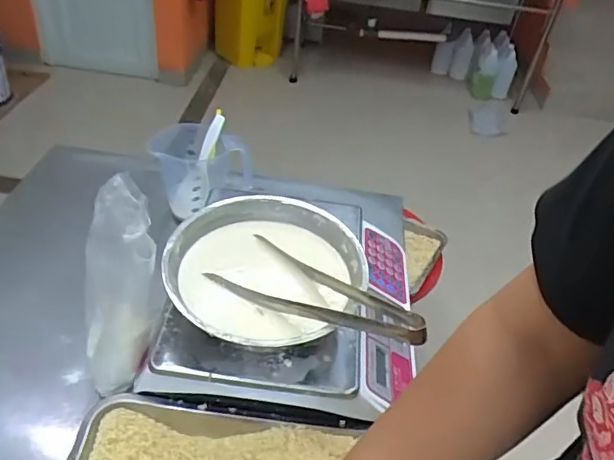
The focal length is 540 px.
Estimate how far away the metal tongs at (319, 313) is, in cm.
59.8
